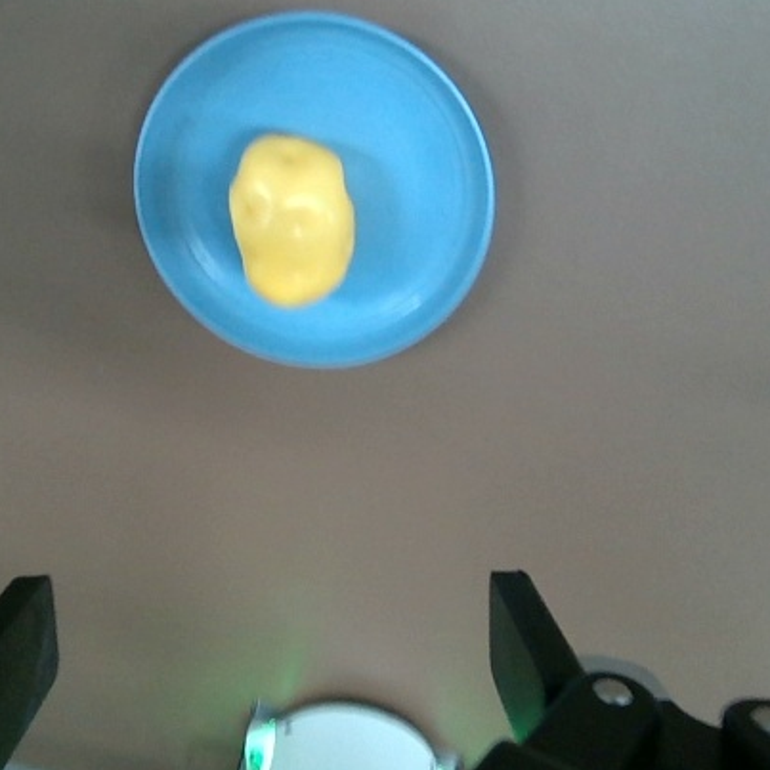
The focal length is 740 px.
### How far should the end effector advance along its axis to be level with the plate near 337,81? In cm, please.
24 centimetres

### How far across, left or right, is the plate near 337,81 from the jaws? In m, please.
Right: 0.02 metres

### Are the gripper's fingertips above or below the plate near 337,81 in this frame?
Below

